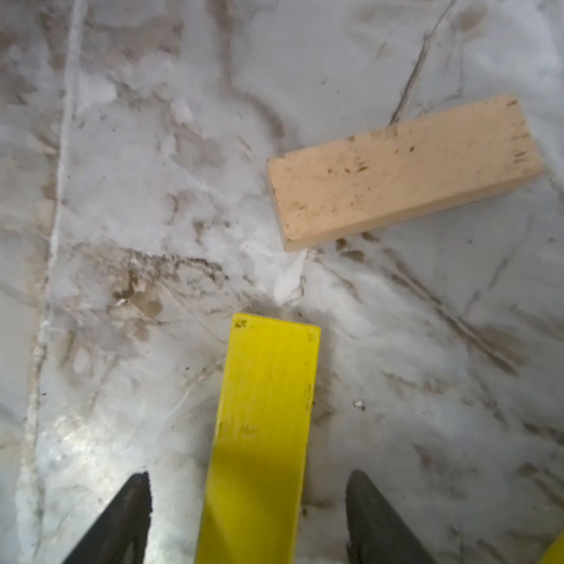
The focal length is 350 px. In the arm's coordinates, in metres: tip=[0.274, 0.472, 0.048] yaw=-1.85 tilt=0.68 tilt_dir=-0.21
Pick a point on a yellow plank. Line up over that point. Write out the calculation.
Yellow plank: pixel (263, 441)
Going straight down, the gripper lands at: (253, 480)
Gap right in the picture ≈ 0.003 m
Gap up in the picture ≈ 0.011 m
Picture right, in the arm's axes = (cos(yaw), sin(yaw)) = (cos(-1.85), sin(-1.85)) = (-0.276, -0.961)
Picture up, in the arm's axes = (-sin(yaw), cos(yaw)) = (0.961, -0.276)
Move = gap right · picture right + gap up · picture up = 0.003 · (-0.276, -0.961) + 0.011 · (0.961, -0.276) = (0.010, -0.006) m
New position = tip + move = (0.274, 0.472) + (0.010, -0.006) = (0.284, 0.466) m
Distance to move = √(0.010² + (-0.006)²) = 0.012 m
Lined up before moving (within 0.02 m)? 0.012 < 0.02, so yes
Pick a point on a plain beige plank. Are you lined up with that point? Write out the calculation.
Plain beige plank: pixel (404, 171)
Going straight down, the gripper lands at: (253, 480)
Gap right in the picture ≈ 0.050 m
Gap up in the picture ≈ 0.092 m
Picture right, in the arm's axes = (cos(yaw), sin(yaw)) = (cos(-1.85), sin(-1.85)) = (-0.276, -0.961)
Picture up, in the arm's axes = (-sin(yaw), cos(yaw)) = (0.961, -0.276)
Move = gap right · picture right + gap up · picture up = 0.050 · (-0.276, -0.961) + 0.092 · (0.961, -0.276) = (0.075, -0.073) m
New position = tip + move = (0.274, 0.472) + (0.075, -0.073) = (0.349, 0.399) m
Distance to move = √(0.075² + (-0.073)²) = 0.105 m
Lined up (within 0.02 m)? 0.105 ≥ 0.02, so no
